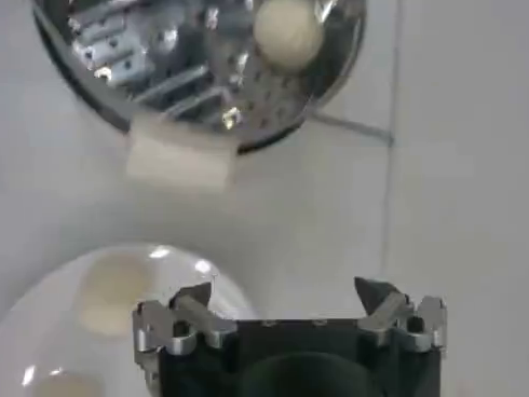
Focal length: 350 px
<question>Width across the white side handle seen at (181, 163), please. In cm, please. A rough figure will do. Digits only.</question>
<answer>5</answer>
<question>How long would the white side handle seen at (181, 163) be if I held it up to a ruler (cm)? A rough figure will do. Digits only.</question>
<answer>8</answer>
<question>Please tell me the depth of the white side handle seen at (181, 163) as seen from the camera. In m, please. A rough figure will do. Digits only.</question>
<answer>0.28</answer>
